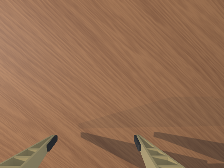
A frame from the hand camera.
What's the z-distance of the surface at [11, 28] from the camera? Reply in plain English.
Around 12cm.

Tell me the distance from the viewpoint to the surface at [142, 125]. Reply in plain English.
Its depth is about 14cm.

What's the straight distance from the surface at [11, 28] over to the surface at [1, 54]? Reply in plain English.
3cm

